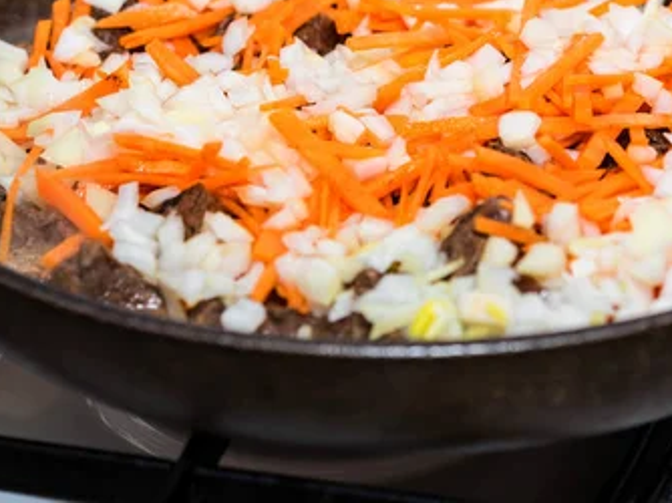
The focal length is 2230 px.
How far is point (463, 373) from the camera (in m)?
0.477
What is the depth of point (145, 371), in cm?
49.1
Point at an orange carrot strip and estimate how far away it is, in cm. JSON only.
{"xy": [324, 163], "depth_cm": 55.6}
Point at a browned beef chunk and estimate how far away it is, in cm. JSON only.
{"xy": [105, 280], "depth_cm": 53.6}
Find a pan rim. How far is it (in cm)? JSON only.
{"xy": [326, 347], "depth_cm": 47.5}
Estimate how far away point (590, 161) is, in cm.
56.9
